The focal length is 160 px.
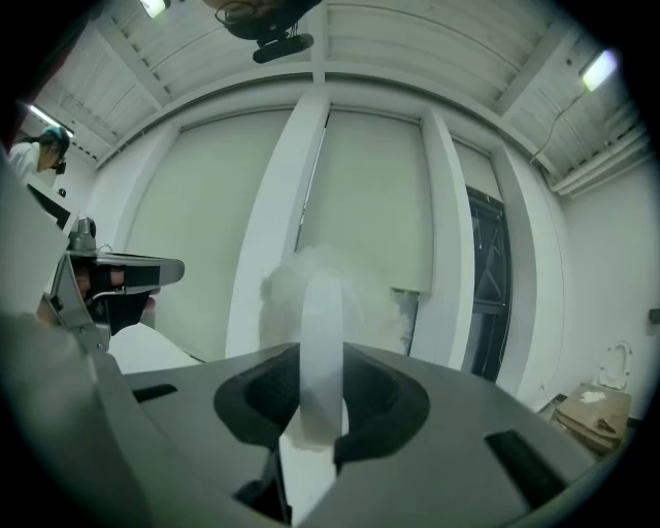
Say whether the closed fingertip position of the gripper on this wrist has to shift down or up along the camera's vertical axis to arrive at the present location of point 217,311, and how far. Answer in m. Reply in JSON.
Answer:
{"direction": "down", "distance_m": 0.207}

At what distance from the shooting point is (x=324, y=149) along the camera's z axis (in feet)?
3.166

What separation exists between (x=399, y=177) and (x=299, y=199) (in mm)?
697

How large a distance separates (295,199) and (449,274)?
0.886 metres

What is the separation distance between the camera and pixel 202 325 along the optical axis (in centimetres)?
76.1

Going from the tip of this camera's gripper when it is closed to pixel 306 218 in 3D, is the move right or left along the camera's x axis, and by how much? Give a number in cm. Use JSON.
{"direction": "left", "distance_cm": 11.9}

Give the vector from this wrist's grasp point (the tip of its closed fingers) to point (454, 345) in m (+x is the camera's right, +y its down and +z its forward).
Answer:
(0.602, 0.321, 0.467)

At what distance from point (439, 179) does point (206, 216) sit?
5.250 feet

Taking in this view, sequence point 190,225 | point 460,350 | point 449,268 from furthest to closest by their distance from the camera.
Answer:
point 190,225, point 449,268, point 460,350

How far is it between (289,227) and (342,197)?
0.402 m

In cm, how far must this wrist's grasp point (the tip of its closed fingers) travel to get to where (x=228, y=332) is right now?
73.0

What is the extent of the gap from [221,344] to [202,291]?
1.120 feet

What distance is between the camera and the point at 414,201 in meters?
0.891

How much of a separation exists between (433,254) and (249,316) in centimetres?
104.7

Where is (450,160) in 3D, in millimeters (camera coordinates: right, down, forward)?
(790, -695, 743)

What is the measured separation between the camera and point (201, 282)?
2.648 feet

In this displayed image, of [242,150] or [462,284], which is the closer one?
[462,284]

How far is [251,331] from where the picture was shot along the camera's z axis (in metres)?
0.620

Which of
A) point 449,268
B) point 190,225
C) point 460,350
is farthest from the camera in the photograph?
point 190,225

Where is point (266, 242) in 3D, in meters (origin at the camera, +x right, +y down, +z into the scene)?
(-0.283, -0.111, 0.680)

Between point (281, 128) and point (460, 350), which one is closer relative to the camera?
point (460, 350)

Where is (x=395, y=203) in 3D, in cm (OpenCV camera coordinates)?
(41.5, -39.5, 88.6)

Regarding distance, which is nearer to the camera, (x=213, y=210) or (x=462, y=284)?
(x=462, y=284)

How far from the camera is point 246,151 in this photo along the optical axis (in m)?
0.984

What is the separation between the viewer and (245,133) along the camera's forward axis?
1028mm

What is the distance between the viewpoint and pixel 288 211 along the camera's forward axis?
2.307 feet

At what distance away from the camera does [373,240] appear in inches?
33.28
